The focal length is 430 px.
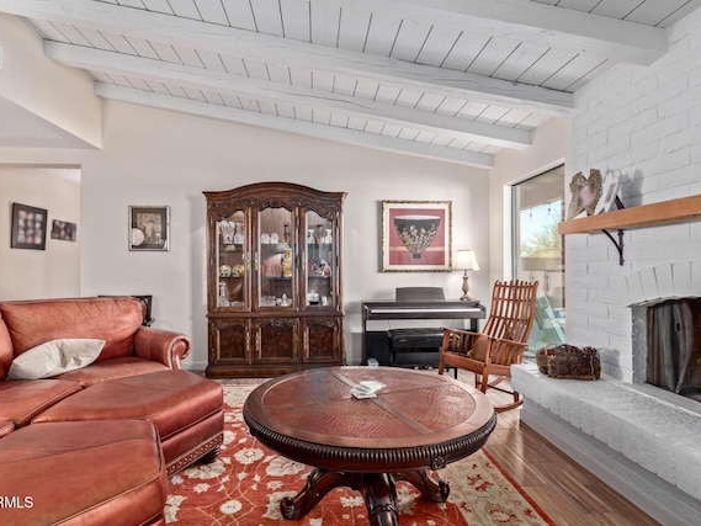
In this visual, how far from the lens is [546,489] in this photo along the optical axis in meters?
2.19

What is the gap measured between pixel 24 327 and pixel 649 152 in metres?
3.84

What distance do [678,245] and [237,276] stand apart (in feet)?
11.8

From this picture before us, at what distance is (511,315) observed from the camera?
3720 mm

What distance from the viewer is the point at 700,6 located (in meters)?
2.09

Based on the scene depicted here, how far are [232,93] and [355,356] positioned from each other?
3000 millimetres

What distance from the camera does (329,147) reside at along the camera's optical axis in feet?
16.0

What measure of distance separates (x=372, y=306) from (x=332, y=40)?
2534 millimetres

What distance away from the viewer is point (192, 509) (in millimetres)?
1985

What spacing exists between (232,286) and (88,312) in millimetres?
1593

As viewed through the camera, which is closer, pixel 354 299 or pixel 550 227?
pixel 550 227

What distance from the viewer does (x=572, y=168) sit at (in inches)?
127

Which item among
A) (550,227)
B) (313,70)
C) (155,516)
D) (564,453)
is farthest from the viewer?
(550,227)

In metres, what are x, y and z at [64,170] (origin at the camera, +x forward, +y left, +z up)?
(5.61, 3.76, 1.22)

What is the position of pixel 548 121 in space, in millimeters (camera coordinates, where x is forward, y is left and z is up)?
(3629, -1638, 1172)

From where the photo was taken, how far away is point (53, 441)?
5.22ft

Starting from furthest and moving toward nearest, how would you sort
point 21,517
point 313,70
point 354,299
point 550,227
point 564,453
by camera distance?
1. point 354,299
2. point 550,227
3. point 313,70
4. point 564,453
5. point 21,517

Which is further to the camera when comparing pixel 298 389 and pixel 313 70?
pixel 313 70

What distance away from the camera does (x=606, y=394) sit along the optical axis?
2.40 metres

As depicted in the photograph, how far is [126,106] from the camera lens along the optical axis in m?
4.72

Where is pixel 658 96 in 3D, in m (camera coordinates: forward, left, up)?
(2.36, -1.65, 0.89)

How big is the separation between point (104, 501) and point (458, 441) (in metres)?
1.17

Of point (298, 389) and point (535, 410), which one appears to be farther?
point (535, 410)
